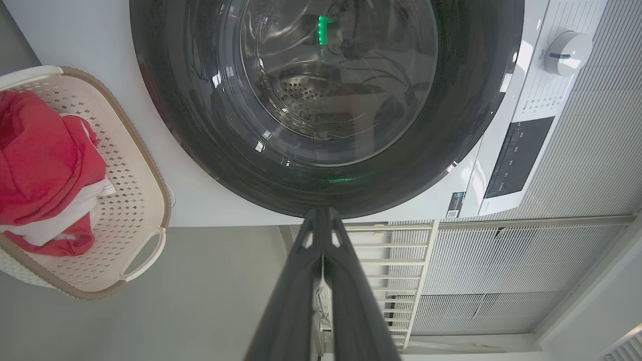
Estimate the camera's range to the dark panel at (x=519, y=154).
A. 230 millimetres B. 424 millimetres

B

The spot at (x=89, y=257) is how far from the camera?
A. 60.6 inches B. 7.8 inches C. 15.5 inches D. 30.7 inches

C

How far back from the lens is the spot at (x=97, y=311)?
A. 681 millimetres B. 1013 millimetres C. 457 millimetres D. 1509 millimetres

C

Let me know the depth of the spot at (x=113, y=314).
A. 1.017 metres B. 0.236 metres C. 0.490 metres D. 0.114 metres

C

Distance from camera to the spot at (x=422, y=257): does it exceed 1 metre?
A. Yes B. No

A

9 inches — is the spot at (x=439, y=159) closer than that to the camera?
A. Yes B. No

B

